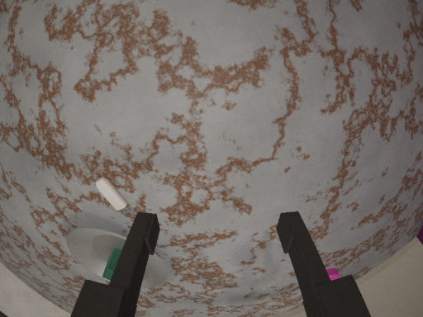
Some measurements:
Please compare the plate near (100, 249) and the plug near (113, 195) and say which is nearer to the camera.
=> plug
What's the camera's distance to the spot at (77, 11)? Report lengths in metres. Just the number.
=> 0.107
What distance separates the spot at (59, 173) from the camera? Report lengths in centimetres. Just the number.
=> 18.3
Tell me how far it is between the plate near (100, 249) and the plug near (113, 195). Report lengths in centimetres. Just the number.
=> 13.3
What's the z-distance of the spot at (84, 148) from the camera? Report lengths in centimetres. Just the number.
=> 17.1
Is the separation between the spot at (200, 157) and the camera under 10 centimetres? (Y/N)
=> N
